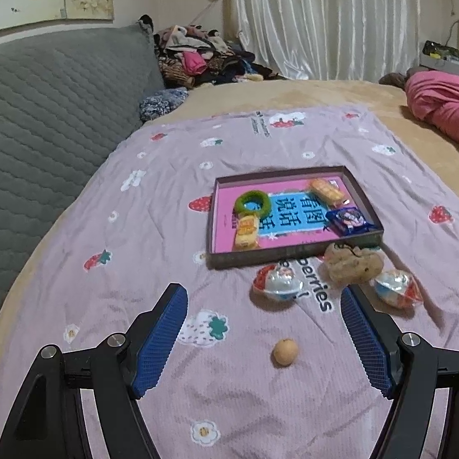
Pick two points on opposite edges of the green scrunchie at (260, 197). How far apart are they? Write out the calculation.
Actual size ≈ 7.4 cm
Edges: (236, 201), (271, 206)
Size in pixels = √((271 - 236)² + (206 - 201)²) = 35 px
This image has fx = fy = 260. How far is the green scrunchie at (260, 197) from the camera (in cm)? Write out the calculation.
Depth = focal length · actual size / size in pixels = 260 · 7.4 / 35 = 55.0 cm
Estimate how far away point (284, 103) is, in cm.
111.3
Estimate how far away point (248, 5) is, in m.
1.87
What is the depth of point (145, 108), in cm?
115.6
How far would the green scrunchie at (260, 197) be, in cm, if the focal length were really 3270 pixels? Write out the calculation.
Depth = focal length · actual size / size in pixels = 3270 · 7.4 / 35 = 691.4 cm
